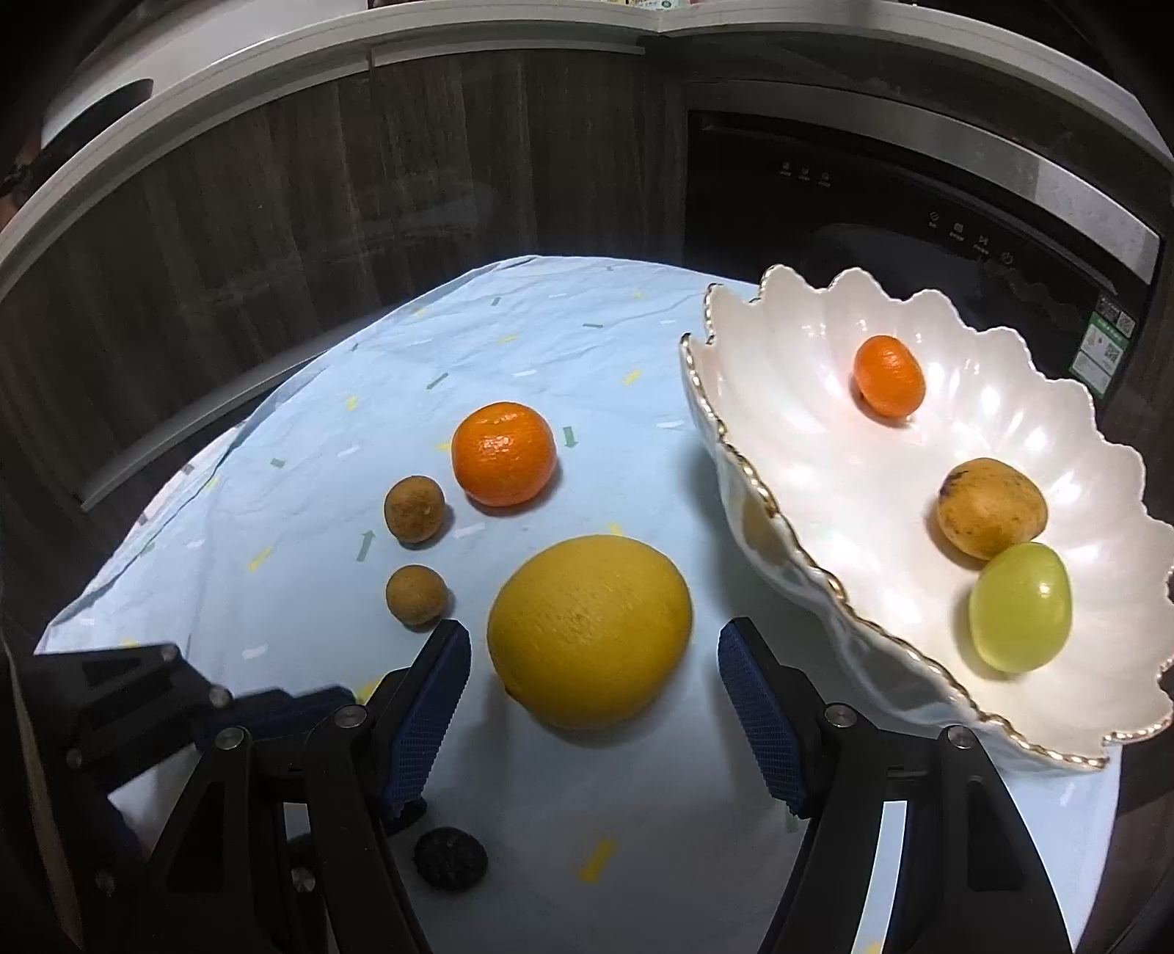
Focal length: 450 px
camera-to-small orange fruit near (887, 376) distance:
194 mm
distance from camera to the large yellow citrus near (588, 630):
103 mm
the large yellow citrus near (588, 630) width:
49 mm
